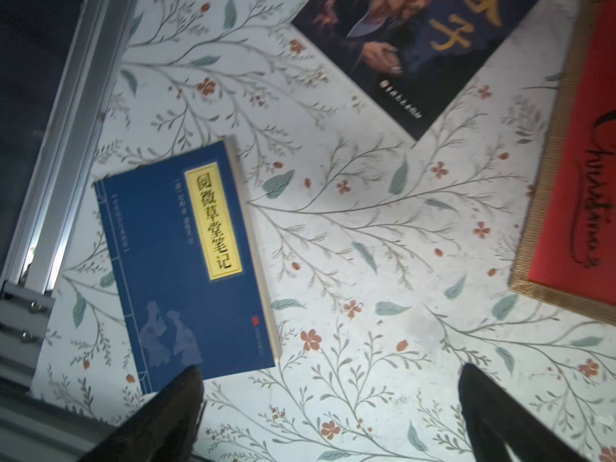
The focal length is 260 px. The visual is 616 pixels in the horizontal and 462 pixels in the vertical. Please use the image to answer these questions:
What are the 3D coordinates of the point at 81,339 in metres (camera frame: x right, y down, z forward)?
(-0.211, 0.095, 0.261)

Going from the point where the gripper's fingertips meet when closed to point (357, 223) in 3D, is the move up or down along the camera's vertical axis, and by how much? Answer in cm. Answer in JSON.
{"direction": "up", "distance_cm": 5.6}

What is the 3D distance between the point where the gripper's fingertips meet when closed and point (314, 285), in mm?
141

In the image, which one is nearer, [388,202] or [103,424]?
[388,202]

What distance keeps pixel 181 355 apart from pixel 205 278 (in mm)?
68

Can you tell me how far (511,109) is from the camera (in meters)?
0.215

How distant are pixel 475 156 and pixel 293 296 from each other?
20.1 centimetres

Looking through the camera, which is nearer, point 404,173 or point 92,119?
point 404,173

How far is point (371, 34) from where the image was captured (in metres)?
0.216

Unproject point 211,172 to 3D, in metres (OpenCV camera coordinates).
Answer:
(-0.083, -0.047, 0.232)

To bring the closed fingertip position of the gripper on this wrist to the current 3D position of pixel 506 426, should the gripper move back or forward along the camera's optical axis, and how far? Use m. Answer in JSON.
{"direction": "back", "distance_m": 0.030}

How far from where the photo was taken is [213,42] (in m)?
0.247

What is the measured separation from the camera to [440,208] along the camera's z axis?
0.730ft

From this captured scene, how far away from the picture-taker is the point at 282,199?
240mm

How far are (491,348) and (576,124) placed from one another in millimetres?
194

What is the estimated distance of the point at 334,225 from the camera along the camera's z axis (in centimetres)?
23.4

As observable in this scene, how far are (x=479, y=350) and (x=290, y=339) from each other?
0.168m

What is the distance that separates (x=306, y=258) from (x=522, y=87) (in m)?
0.239

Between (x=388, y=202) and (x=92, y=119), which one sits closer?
(x=388, y=202)

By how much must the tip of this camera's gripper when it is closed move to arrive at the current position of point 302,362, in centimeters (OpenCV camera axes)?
(-1.2, 6.1, 14.2)

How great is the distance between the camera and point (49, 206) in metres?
0.267

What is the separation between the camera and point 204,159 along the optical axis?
0.765ft

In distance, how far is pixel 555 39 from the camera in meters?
0.211

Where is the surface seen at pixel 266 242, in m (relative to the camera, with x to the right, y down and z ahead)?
(-0.037, 0.010, 0.242)

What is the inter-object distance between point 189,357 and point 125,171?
17.2cm
